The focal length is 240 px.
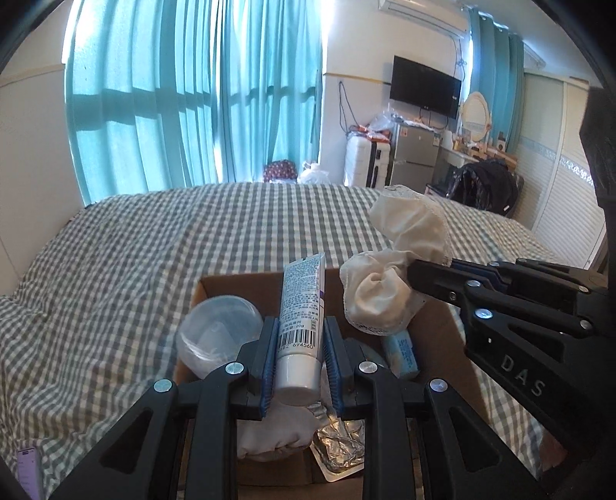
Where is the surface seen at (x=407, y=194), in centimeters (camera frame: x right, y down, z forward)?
(6.8, -4.4, 13.5)

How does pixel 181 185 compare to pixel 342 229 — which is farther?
pixel 181 185

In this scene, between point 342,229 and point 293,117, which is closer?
point 342,229

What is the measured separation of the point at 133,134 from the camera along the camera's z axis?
72.7 cm

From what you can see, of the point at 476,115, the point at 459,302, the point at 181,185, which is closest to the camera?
the point at 459,302

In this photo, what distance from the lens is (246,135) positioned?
1897mm

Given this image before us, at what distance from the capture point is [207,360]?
130mm

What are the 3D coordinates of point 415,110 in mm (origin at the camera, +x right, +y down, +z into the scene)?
(1042, -1375, 1607)

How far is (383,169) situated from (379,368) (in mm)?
1816

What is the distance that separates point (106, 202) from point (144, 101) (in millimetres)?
645

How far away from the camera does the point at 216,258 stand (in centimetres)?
35.3

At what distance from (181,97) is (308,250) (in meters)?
1.383

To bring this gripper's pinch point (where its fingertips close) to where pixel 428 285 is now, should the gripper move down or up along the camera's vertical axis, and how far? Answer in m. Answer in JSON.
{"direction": "up", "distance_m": 0.023}

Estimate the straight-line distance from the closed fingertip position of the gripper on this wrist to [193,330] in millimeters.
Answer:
73

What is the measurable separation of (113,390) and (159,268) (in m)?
0.194

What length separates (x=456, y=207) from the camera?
1.612ft

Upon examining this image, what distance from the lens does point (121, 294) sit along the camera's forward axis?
0.280 m

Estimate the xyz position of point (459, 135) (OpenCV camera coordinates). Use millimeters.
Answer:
(1481, -1183, 1580)

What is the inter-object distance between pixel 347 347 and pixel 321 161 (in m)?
2.150

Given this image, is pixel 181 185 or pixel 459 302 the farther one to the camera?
pixel 181 185

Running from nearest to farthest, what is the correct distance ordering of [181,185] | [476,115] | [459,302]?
[459,302] → [181,185] → [476,115]

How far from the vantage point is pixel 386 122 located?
1.553 meters

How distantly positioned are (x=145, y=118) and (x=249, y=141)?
127.6cm

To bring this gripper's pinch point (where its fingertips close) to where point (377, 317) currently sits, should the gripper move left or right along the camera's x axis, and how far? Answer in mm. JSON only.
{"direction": "right", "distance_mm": 41}

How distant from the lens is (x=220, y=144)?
1875 millimetres

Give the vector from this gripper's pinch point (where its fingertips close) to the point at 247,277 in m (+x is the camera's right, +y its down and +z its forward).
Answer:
(-0.045, -0.022, 0.074)

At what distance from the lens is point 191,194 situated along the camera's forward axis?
1.679ft
